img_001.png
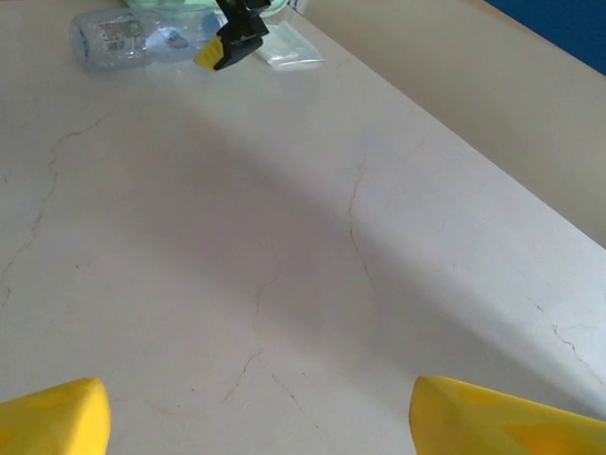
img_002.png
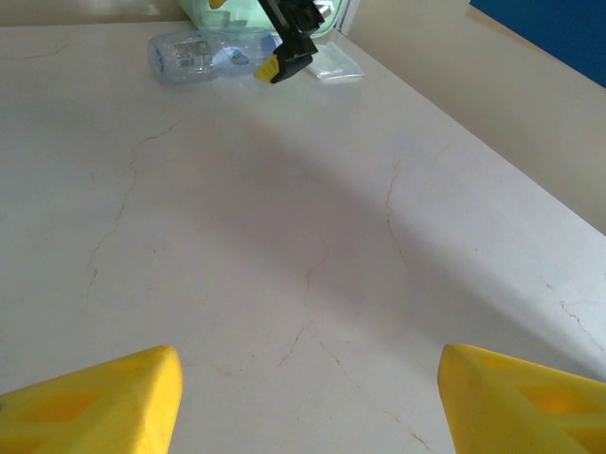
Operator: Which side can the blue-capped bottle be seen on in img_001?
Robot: Left.
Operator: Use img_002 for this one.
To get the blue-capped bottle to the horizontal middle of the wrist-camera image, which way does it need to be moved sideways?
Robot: Right.
